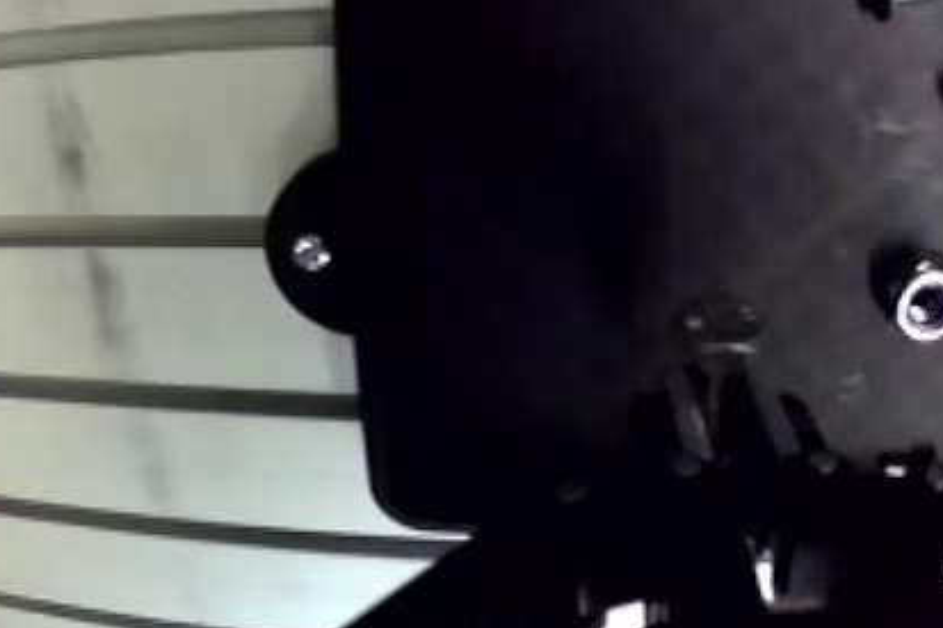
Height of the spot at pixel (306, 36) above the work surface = 0 millimetres.
